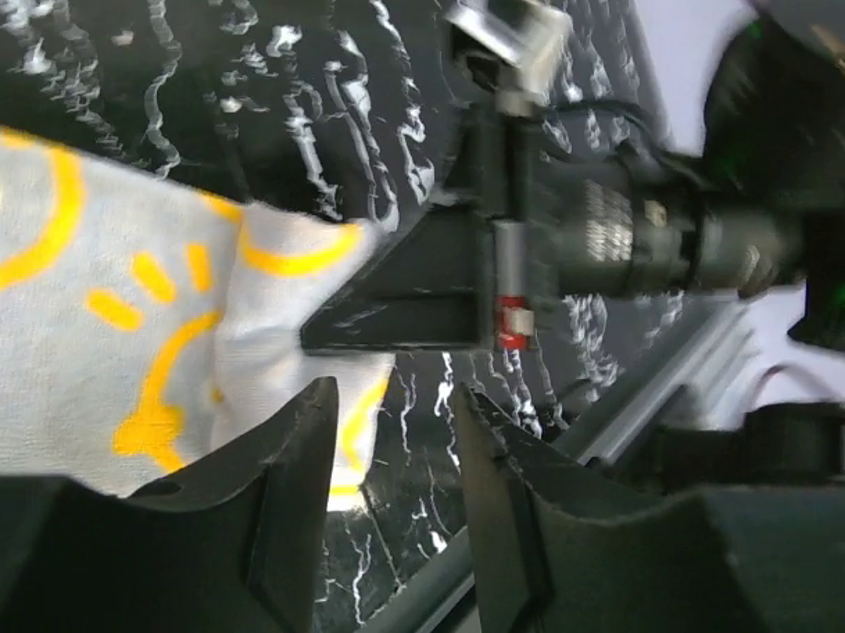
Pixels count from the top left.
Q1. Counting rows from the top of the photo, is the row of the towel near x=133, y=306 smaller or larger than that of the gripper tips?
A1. smaller

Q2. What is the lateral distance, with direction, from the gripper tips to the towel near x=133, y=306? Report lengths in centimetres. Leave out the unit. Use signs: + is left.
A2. +10.5

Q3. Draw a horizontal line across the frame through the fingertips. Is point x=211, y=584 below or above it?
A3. below

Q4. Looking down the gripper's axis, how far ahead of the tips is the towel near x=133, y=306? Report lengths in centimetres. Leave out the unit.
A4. 6.3

